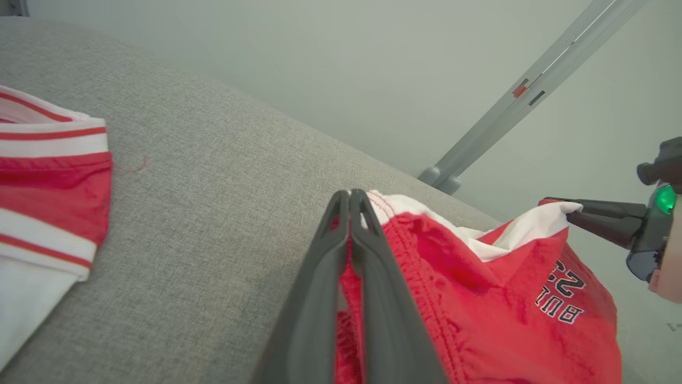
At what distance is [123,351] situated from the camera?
0.333ft

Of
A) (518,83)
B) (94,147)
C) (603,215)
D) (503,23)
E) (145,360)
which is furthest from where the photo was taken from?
(518,83)

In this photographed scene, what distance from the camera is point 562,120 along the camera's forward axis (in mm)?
535

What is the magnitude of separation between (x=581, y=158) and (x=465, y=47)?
0.397 m

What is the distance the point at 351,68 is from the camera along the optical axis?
0.517 meters

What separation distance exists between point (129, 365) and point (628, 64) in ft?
2.521

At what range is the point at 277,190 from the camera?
195 millimetres

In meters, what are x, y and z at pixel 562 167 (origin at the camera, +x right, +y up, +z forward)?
(0.528, 0.037, 0.605)

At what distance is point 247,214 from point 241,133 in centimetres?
8.7

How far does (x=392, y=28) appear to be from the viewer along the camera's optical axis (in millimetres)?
462

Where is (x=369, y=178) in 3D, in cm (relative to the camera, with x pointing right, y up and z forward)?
(3.0, 0.5, 26.8)

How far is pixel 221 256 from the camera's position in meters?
0.145

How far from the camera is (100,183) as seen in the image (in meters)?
0.133

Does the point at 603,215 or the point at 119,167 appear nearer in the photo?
the point at 119,167

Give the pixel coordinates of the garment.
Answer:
[479,298]

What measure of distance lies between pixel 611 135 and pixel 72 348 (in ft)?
2.763

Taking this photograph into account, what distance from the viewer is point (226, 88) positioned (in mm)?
266

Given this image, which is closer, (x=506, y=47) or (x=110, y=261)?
(x=110, y=261)
